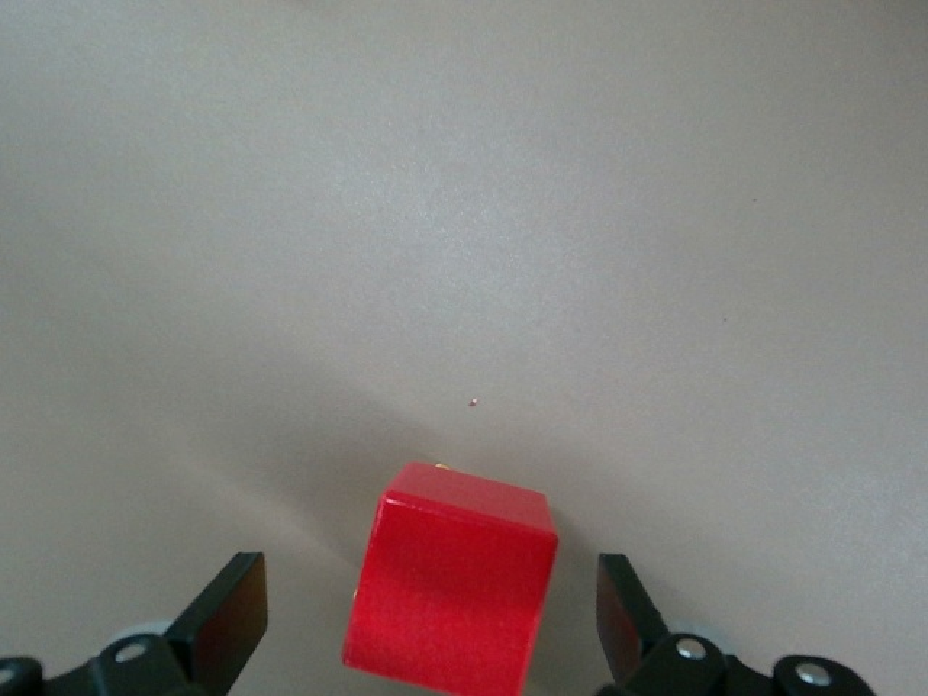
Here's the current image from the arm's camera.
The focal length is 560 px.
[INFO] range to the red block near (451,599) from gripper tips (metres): 0.010
